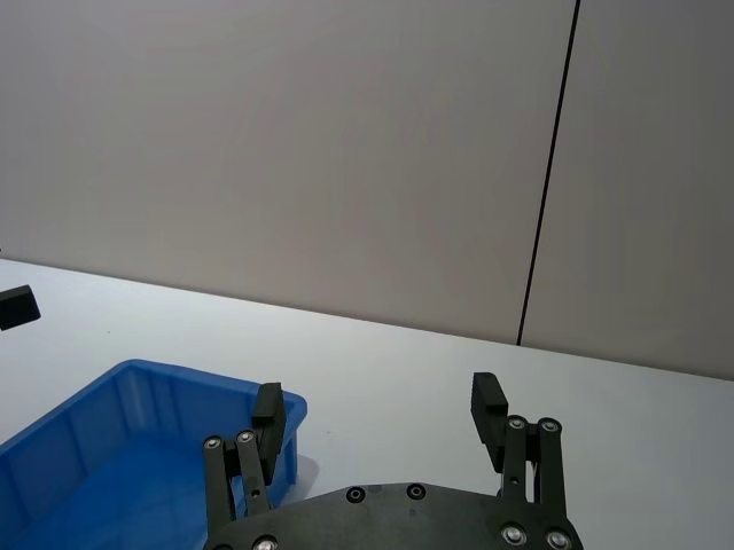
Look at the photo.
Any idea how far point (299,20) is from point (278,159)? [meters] 0.162 meters or so.
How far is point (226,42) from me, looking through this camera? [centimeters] Roughly 54.2 centimeters.
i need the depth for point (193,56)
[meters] Point (193,56) sits about 0.559 meters away.
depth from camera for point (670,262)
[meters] The depth is 0.483 meters.
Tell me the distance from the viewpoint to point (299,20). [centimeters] I'd estimate 50.8 centimeters.
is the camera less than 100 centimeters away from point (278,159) Yes.
